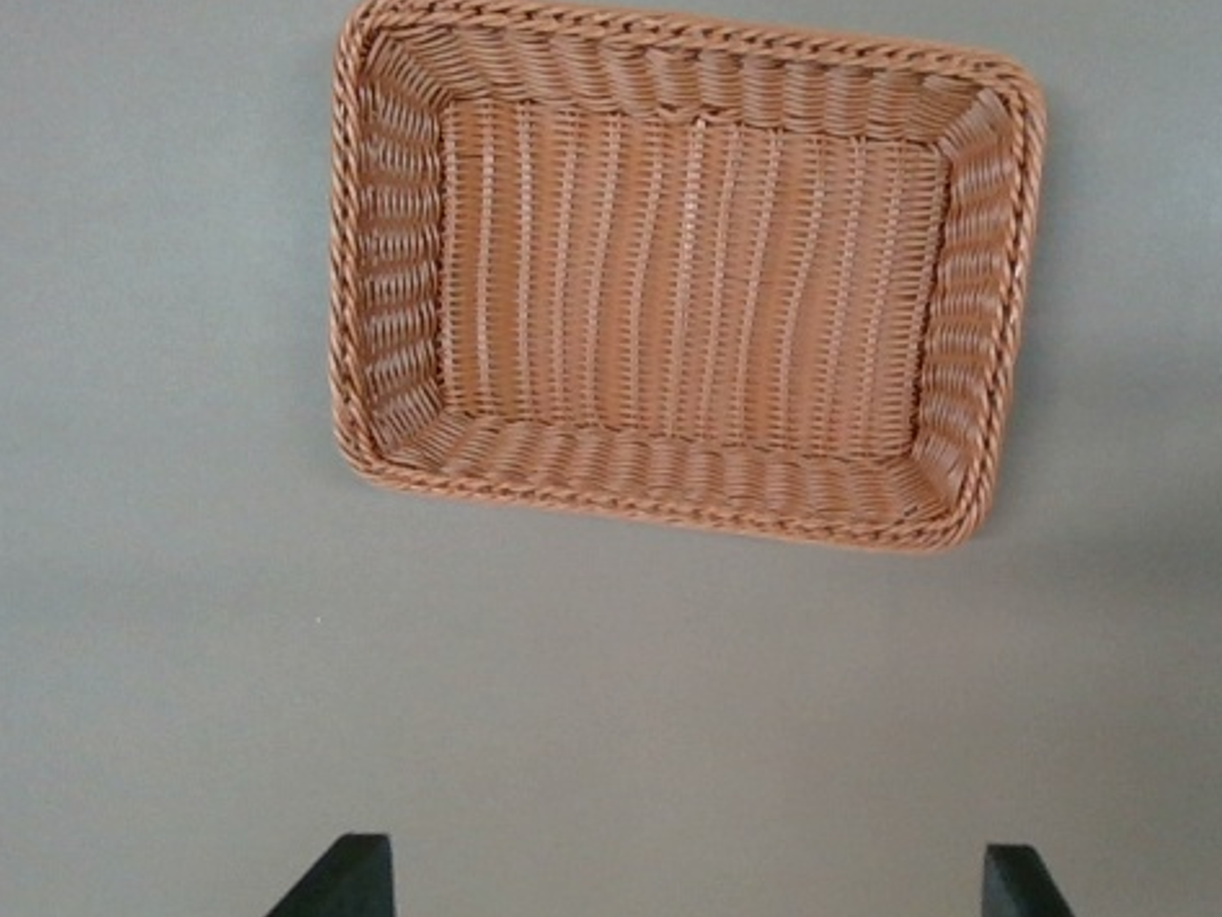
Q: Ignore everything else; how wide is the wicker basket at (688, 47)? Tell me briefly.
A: I'd say 10 inches.
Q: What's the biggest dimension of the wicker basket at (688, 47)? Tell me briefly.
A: About 14 inches.
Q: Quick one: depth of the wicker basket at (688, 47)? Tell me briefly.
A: 19 inches.
